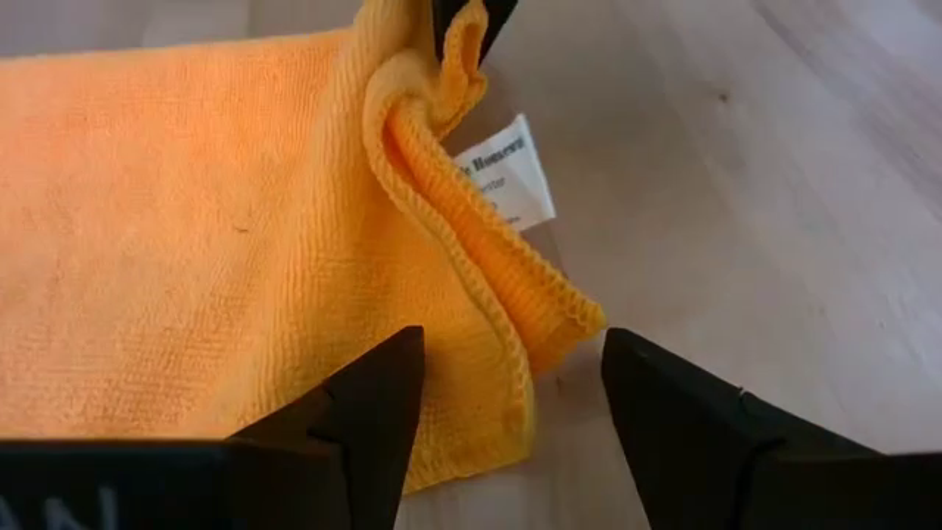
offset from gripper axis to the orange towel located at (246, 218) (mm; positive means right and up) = (-78, +22)
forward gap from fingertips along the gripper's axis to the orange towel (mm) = 40
